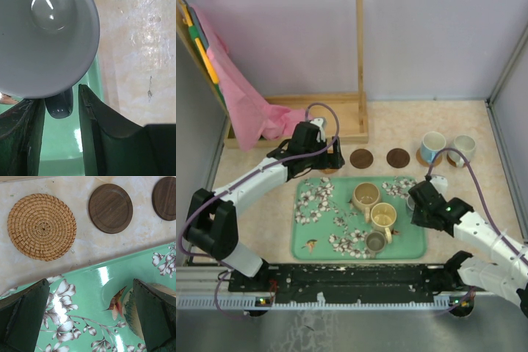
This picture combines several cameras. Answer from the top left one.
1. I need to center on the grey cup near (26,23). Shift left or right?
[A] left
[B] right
[A] left
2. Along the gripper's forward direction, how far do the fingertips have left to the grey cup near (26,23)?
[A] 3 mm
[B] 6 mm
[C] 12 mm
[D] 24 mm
[D] 24 mm
